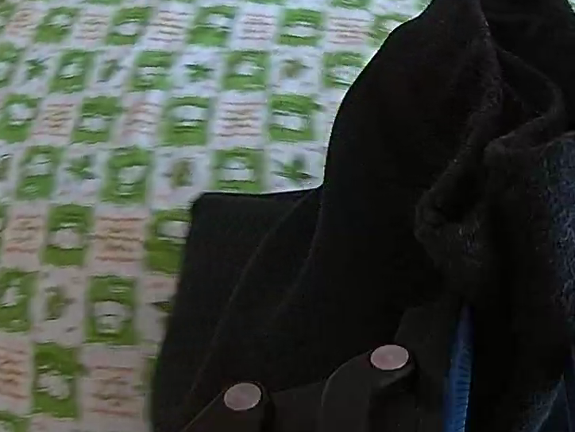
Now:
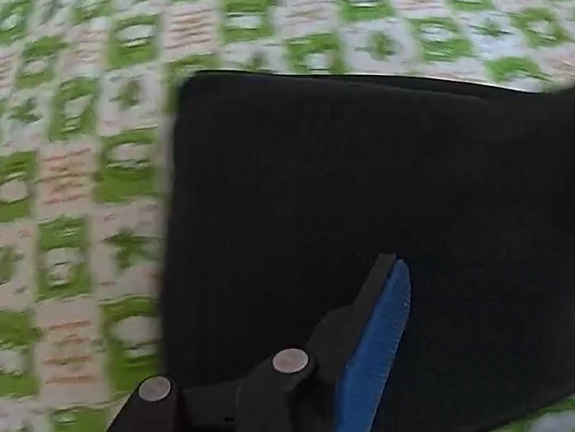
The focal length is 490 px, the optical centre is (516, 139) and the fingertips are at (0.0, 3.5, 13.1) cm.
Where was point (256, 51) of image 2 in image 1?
[297, 154]
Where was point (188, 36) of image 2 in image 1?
[237, 126]
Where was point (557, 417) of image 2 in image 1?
out of view
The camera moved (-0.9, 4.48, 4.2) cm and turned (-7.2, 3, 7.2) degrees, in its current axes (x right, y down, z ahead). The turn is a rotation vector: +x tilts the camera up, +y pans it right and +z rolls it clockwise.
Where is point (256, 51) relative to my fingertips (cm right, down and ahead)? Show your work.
In image 1: (297, 154)
Lens distortion: too large to triangulate
Depth: about 26.8 cm
Right of the camera: about -15.9 cm
Down from the camera: about -5.4 cm
Offset = (right, down, depth) - fingertips = (-15.9, -5.4, 26.8) - (0.0, 3.5, 13.1) = (-15.9, -8.9, 13.7) cm
Would closing now pinch that exact spot? no
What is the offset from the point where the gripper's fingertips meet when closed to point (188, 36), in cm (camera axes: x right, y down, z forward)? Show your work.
In image 1: (237, 126)
Lens distortion: too large to triangulate
Depth: about 25.7 cm
Right of the camera: about -20.9 cm
Down from the camera: about -6.6 cm
Offset = (right, down, depth) - fingertips = (-20.9, -6.6, 25.7) - (0.0, 3.5, 13.1) = (-20.9, -10.1, 12.6) cm
Would closing now pinch that exact spot? no
